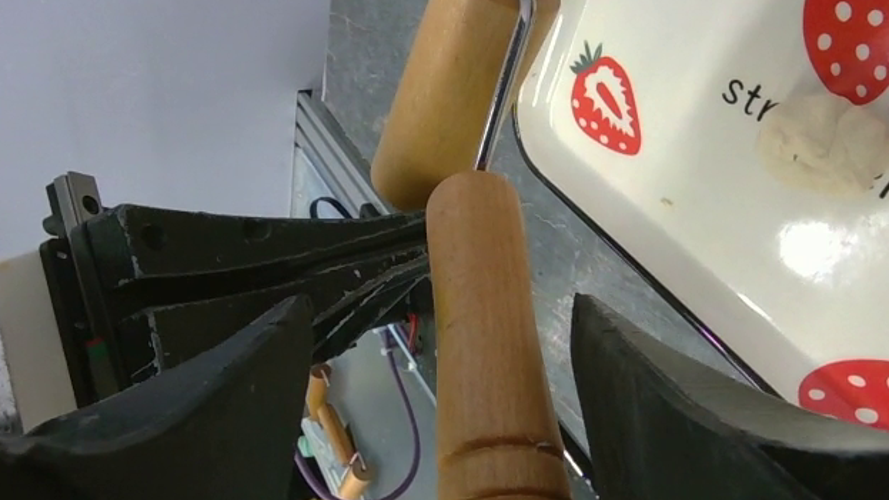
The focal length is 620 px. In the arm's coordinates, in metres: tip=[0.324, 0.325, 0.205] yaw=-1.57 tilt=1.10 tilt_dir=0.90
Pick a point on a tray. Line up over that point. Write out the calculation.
Tray: at (871, 296)
Spot straight below the gripper: (518, 286)
Gap right in the picture ≈ 0.017 m
Gap up in the picture ≈ -0.037 m
Picture right, in the arm's axes = (cos(yaw), sin(yaw)) = (cos(-1.57), sin(-1.57)) = (0.001, -1.000)
Picture up, in the arm's axes = (-sin(yaw), cos(yaw)) = (1.000, 0.001)
Move = gap right * picture right + gap up * picture up = 0.017 * (0.001, -1.000) + (-0.037) * (1.000, 0.001) = (-0.037, -0.017) m
Target = tip + move = (0.324, 0.325) + (-0.037, -0.017) = (0.287, 0.308) m
Distance to move = sqrt((-0.037)^2 + (-0.017)^2) = 0.041 m
Already lined up (within 0.02 m)? 0.041 >= 0.02, so no
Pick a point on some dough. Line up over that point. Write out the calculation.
Dough: at (825, 140)
Spot straight below the gripper: (518, 286)
Gap right in the picture ≈ 0.002 m
Gap up in the picture ≈ 0.026 m
Picture right, in the arm's axes = (cos(yaw), sin(yaw)) = (cos(-1.57), sin(-1.57)) = (0.001, -1.000)
Picture up, in the arm's axes = (-sin(yaw), cos(yaw)) = (1.000, 0.001)
Move = gap right * picture right + gap up * picture up = 0.002 * (0.001, -1.000) + 0.026 * (1.000, 0.001) = (0.026, -0.002) m
Target = tip + move = (0.324, 0.325) + (0.026, -0.002) = (0.350, 0.323) m
Distance to move = sqrt(0.026^2 + (-0.002)^2) = 0.026 m
Already lined up (within 0.02 m)? 0.026 >= 0.02, so no
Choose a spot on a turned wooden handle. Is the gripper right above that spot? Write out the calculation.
Turned wooden handle: at (455, 60)
Spot straight below the gripper: (518, 286)
Gap right in the picture ≈ -0.049 m
Gap up in the picture ≈ 0.055 m
Picture right, in the arm's axes = (cos(yaw), sin(yaw)) = (cos(-1.57), sin(-1.57)) = (0.001, -1.000)
Picture up, in the arm's axes = (-sin(yaw), cos(yaw)) = (1.000, 0.001)
Move = gap right * picture right + gap up * picture up = -0.049 * (0.001, -1.000) + 0.055 * (1.000, 0.001) = (0.055, 0.049) m
Target = tip + move = (0.324, 0.325) + (0.055, 0.049) = (0.379, 0.374) m
Distance to move = sqrt(0.055^2 + 0.049^2) = 0.074 m
Lined up (within 0.02 m)? 0.074 >= 0.02, so no
